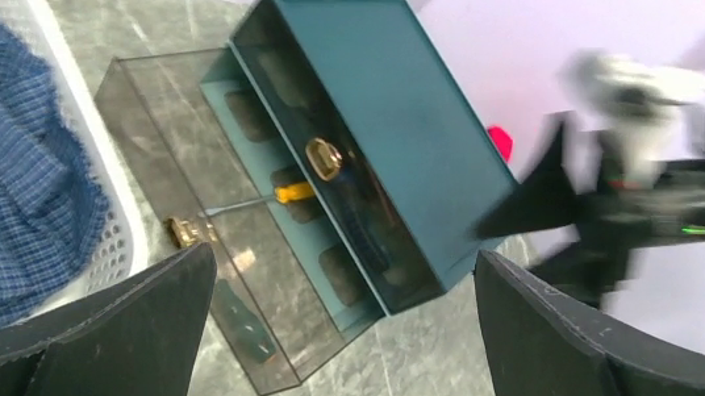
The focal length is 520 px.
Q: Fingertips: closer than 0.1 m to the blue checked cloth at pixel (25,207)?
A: no
